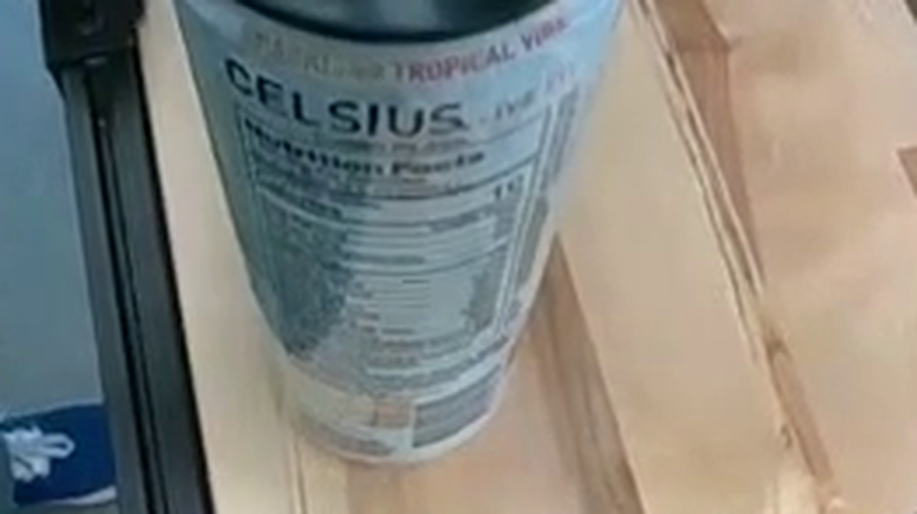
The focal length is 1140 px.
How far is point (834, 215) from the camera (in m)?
0.280
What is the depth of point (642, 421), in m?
0.265
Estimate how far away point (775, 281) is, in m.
0.275
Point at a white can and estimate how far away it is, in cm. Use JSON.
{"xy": [397, 103], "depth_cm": 13.0}
